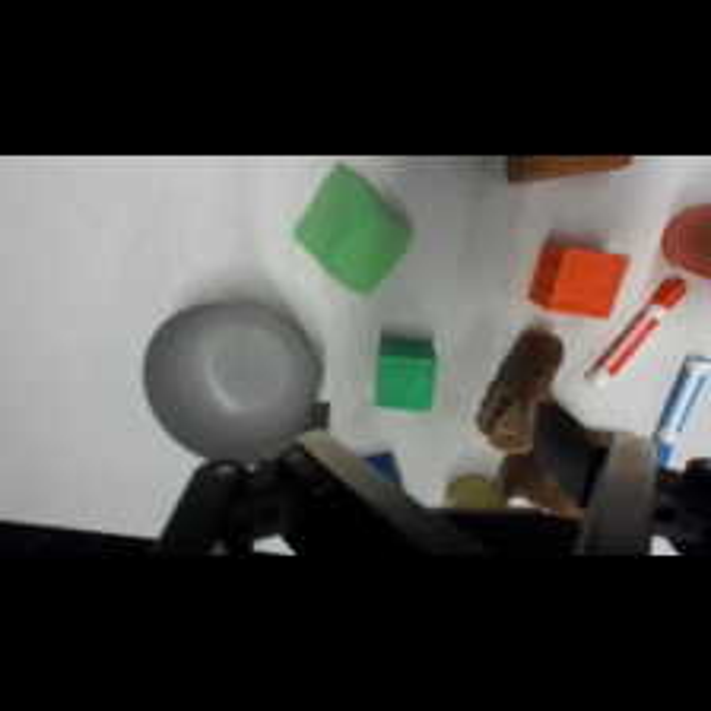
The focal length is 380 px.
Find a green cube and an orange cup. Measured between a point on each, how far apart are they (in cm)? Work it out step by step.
Green cube: at (347, 226), depth: about 33.8 cm
Orange cup: at (687, 239), depth: about 32.5 cm
Offset across the image: about 28.8 cm
Depth offset = 33.8 - 32.5 = 1.3 cm
Distance = sqrt(offset across the image^2 + depth offset^2) = sqrt(28.8^2 + 1.3^2) = 28.8 cm
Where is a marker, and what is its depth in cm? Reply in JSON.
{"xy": [671, 293], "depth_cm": 36.4}
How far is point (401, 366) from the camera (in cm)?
36.9
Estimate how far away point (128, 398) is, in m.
0.467
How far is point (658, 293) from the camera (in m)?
0.371
